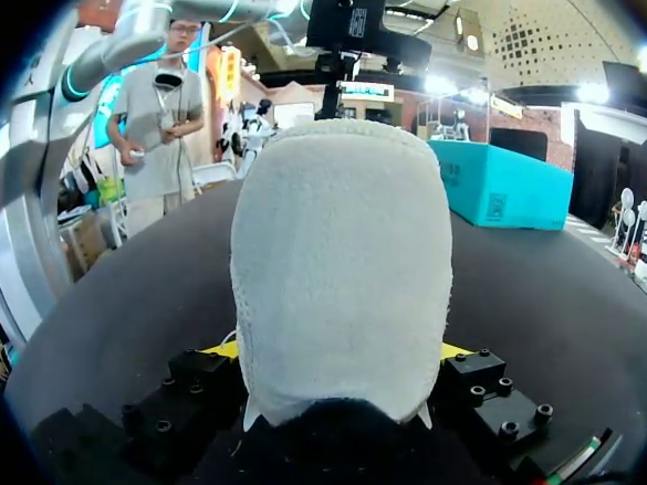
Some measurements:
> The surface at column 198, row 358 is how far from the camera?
7 centimeters.
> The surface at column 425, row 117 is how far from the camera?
499 centimeters.
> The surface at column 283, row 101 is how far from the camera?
545 centimeters.
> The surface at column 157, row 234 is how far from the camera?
35 centimeters.
